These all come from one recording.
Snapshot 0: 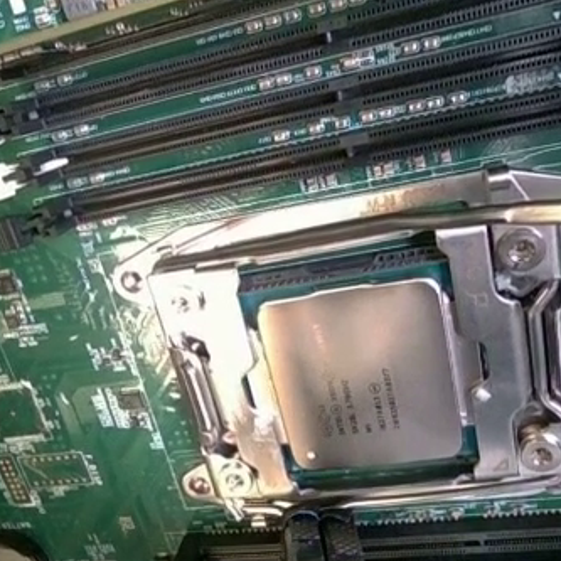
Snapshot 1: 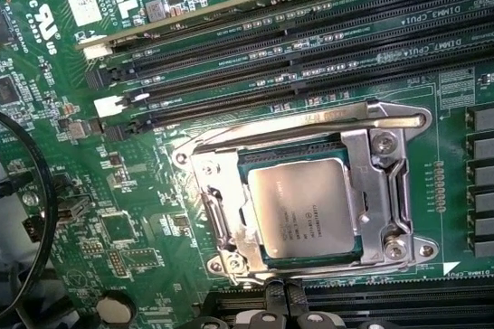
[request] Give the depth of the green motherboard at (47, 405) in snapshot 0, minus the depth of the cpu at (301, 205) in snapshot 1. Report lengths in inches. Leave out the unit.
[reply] 1.1
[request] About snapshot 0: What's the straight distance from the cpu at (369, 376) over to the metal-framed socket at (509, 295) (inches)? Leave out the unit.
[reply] 1.3
